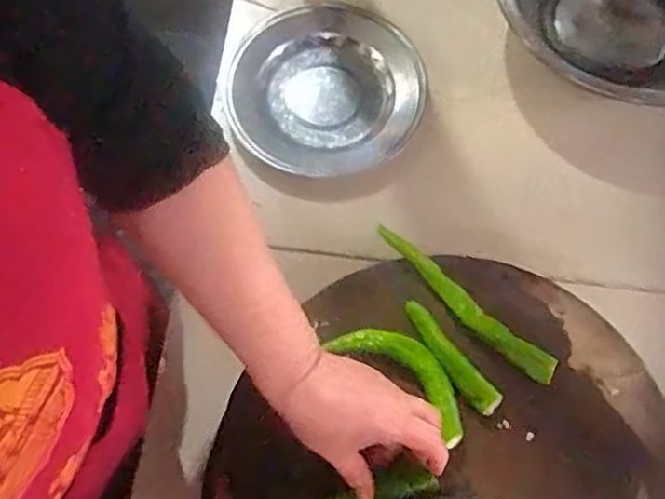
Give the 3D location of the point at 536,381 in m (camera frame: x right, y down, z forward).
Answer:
(0.168, 0.108, 0.553)

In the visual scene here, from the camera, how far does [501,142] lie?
706mm

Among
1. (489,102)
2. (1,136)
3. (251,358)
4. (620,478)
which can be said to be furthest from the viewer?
(489,102)

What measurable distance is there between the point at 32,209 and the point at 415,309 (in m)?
0.36

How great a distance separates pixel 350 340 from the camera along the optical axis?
567 mm

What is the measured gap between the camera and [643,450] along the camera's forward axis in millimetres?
550

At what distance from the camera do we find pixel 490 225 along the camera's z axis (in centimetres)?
65.5

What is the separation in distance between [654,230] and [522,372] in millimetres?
216

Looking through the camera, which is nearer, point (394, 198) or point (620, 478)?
point (620, 478)

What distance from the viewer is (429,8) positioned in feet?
2.48

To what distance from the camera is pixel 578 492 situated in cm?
54.2

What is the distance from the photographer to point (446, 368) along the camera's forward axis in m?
0.56

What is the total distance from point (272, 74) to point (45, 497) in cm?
48.1

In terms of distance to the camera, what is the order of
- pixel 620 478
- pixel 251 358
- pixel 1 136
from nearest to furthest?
pixel 1 136 < pixel 251 358 < pixel 620 478

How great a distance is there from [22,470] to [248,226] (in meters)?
0.19

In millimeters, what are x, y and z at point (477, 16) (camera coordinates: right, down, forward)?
(157, -253, 731)

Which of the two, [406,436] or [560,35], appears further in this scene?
[560,35]

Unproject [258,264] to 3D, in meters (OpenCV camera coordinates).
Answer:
(-0.049, 0.010, 0.442)

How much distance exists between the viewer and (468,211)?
25.96 inches

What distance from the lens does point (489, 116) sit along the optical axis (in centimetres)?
71.2

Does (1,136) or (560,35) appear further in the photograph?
(560,35)

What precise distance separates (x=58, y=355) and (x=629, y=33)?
0.69 m

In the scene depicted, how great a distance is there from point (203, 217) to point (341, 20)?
0.39 meters
